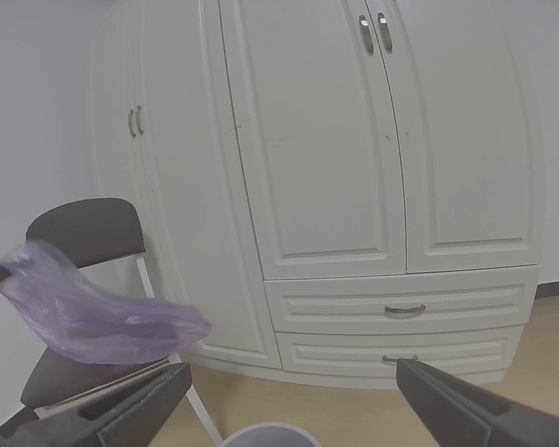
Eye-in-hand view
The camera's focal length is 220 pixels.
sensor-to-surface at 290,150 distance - 21.9 inches.
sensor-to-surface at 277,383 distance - 28.5 inches.
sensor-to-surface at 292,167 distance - 22.1 inches.
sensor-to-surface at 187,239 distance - 28.4 inches.
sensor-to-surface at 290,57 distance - 20.0 inches.
